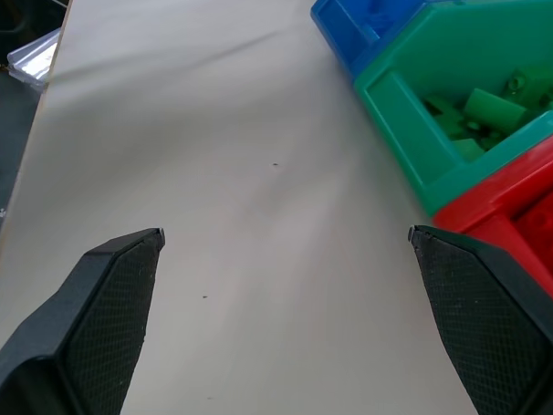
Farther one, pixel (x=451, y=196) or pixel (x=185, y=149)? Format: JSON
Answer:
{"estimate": "pixel (x=185, y=149)"}
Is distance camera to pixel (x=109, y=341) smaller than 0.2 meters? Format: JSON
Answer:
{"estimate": true}
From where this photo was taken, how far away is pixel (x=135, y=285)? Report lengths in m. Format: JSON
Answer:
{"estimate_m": 0.080}
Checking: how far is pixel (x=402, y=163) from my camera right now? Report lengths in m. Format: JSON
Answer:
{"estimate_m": 0.200}
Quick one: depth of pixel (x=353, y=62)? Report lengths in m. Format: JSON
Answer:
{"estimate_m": 0.248}
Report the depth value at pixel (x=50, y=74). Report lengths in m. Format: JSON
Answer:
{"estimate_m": 0.309}
